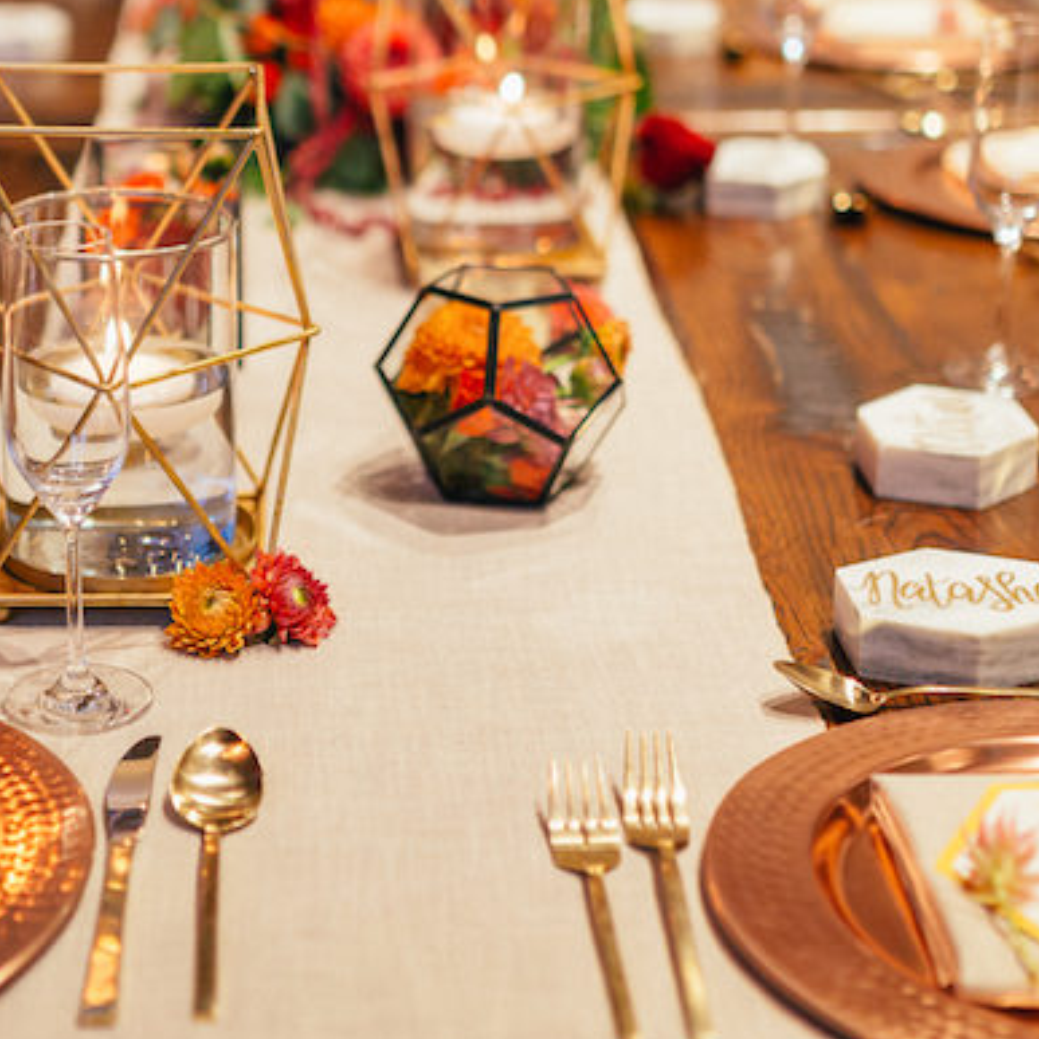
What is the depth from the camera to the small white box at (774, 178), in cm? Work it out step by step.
Edge pixels: (704, 178), (829, 178)
Real size across the line of sight ≈ 10.4 cm
Size in the image = 829 - 704 = 125 px
Focal length ≈ 2440 px
Depth = focal length · real size / size in the image = 2440 · 10.4 / 125 = 203.0 cm
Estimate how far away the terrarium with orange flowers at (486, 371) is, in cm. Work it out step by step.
Edge pixels: (377, 369), (624, 369)
Real size across the line of sight ≈ 14.4 cm
Size in the image = 624 - 377 = 247 px
Depth = focal length · real size / size in the image = 2440 · 14.4 / 247 = 142.3 cm
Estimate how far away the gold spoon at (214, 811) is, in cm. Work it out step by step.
Edge pixels: (253, 748), (194, 1017)
Real size across the line of sight ≈ 12.3 cm
Size in the image = √((253 - 194)² + (1017 - 748)²) = 275 px
Depth = focal length · real size / size in the image = 2440 · 12.3 / 275 = 109.1 cm
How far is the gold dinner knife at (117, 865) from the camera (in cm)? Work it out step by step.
Edge pixels: (136, 741), (90, 1028)
Real size across the line of sight ≈ 12.2 cm
Size in the image = √((136 - 90)² + (1028 - 741)²) = 291 px
Depth = focal length · real size / size in the image = 2440 · 12.2 / 291 = 102.3 cm
